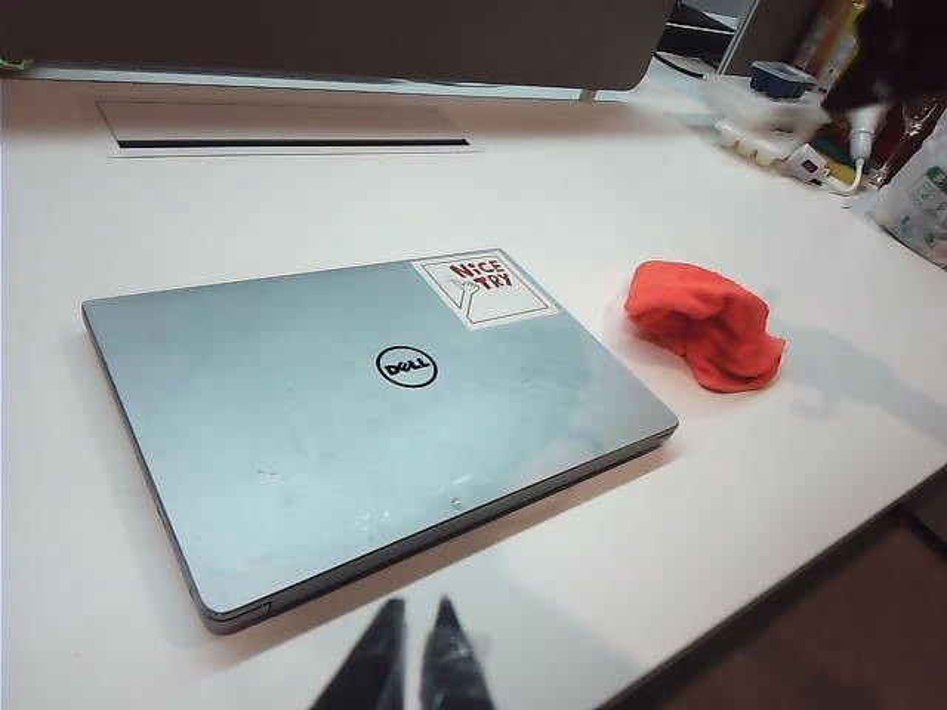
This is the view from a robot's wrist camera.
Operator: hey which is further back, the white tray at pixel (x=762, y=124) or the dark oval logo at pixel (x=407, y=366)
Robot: white tray
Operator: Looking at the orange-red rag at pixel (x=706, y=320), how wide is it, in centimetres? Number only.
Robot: 7.6
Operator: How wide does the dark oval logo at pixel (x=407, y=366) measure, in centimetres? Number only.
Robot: 4.0
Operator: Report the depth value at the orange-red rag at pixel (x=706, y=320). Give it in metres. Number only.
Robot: 0.553
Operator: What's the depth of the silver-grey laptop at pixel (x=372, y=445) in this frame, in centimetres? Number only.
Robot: 38.3
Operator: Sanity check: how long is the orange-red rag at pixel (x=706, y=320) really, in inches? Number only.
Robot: 5.9
